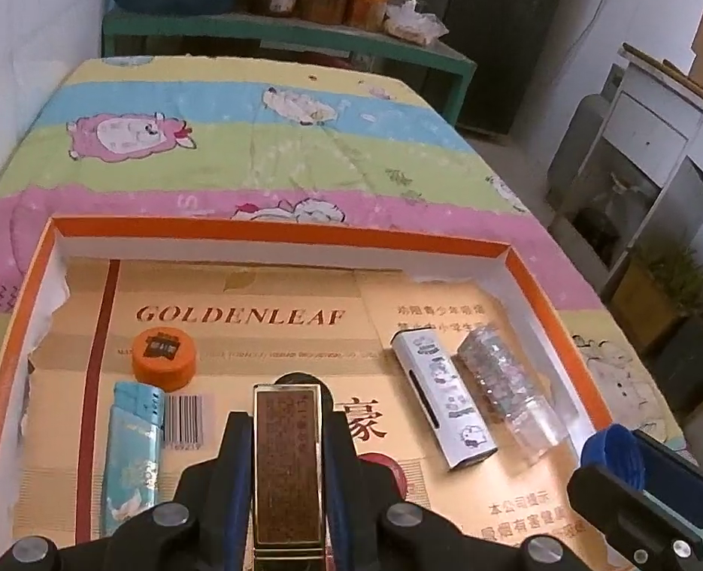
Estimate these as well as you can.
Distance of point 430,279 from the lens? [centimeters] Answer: Somewhere near 31.1 cm.
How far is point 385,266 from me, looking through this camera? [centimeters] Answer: 29.8 cm.
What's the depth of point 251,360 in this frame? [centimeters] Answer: 21.9 cm from the camera.
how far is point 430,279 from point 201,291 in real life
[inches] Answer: The distance is about 5.9 in.
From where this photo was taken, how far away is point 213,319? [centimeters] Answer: Its depth is about 23.3 cm.
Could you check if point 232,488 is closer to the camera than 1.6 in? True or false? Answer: false
